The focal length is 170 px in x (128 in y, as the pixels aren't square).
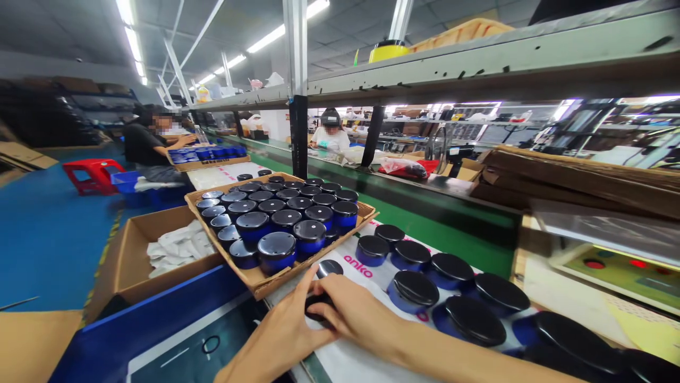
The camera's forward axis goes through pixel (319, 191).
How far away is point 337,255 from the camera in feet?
1.094

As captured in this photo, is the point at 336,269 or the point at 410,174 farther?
the point at 410,174

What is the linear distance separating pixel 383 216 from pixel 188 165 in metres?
0.999

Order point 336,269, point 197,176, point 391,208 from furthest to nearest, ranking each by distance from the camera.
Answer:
point 197,176
point 391,208
point 336,269

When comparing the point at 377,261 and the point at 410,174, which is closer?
the point at 377,261

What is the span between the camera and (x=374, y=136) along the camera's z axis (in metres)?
0.821

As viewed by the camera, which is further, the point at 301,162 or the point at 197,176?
the point at 197,176

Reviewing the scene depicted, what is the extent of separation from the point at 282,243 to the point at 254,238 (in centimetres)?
8.4

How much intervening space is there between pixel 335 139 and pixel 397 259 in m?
1.483

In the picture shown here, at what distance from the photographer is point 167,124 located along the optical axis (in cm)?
130.8

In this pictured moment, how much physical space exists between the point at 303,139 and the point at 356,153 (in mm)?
566

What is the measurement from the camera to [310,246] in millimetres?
296

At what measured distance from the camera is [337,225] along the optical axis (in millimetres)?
353

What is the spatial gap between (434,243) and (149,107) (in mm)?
2018

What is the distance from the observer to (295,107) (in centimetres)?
48.4

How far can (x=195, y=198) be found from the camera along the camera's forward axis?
51.5cm

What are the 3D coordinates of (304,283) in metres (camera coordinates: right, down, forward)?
(-0.021, 0.166, 0.225)

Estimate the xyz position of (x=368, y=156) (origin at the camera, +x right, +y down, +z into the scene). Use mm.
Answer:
(255, -237, 870)

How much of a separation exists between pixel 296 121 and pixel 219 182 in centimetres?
49.4

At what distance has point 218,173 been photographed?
0.834 meters

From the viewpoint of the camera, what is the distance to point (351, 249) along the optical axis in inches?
14.24

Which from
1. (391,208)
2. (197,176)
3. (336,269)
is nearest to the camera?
(336,269)

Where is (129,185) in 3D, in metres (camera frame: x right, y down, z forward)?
(-1.995, -0.069, 1.731)
